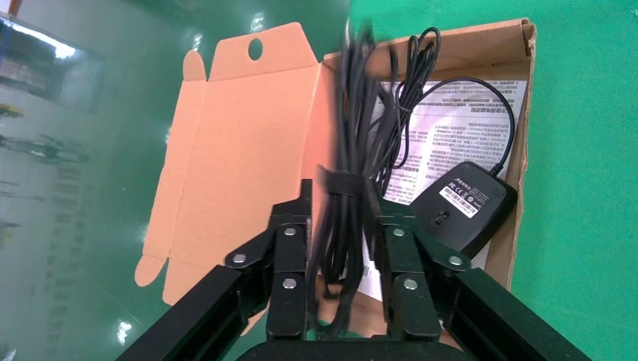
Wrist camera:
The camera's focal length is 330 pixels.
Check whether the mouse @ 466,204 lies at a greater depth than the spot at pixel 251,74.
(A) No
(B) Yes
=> (A) No
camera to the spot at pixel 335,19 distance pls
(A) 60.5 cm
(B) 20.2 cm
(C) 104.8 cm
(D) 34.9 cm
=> (D) 34.9 cm
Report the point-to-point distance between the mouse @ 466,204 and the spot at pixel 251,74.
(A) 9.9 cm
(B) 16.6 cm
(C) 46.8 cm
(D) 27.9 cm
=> (D) 27.9 cm
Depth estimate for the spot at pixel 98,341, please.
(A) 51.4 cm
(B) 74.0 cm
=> (A) 51.4 cm
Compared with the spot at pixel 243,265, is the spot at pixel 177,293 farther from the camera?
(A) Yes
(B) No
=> (A) Yes
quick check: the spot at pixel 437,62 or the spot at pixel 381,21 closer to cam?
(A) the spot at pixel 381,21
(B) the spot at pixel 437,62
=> (B) the spot at pixel 437,62
